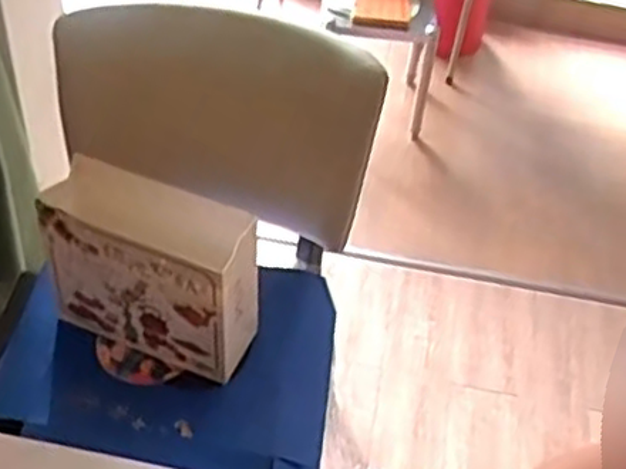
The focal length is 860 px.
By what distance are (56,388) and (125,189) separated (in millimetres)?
265

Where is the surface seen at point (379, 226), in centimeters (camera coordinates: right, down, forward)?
(16.4, -1.9, 212.5)

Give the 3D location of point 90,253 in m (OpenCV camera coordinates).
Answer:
(-0.273, 0.024, 1.059)

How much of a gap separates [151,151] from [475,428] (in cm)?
87.5

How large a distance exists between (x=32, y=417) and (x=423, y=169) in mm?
1315

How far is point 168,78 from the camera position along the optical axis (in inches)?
44.72

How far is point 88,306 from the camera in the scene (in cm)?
114.2

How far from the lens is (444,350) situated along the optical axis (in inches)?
69.87

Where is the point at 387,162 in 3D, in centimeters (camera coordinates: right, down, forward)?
(18.9, -18.2, 216.6)

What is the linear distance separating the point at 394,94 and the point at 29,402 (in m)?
1.364

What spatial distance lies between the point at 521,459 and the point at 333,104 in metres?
0.895

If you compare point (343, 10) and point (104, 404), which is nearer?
point (104, 404)

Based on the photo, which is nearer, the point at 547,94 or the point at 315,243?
the point at 315,243

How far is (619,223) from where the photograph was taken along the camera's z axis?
2.075m

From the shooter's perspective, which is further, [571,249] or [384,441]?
[571,249]

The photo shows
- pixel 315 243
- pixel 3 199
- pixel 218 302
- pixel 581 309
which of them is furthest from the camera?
pixel 581 309

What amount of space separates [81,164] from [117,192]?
5.7 cm

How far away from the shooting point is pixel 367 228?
2124mm

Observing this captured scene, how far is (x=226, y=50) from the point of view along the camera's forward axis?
112.0cm

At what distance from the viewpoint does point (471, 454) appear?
164.1 centimetres

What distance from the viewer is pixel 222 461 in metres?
1.062

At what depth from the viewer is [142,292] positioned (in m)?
1.069

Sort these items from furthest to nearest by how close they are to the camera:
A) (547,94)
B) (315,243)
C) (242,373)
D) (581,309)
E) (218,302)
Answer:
(547,94)
(581,309)
(315,243)
(242,373)
(218,302)
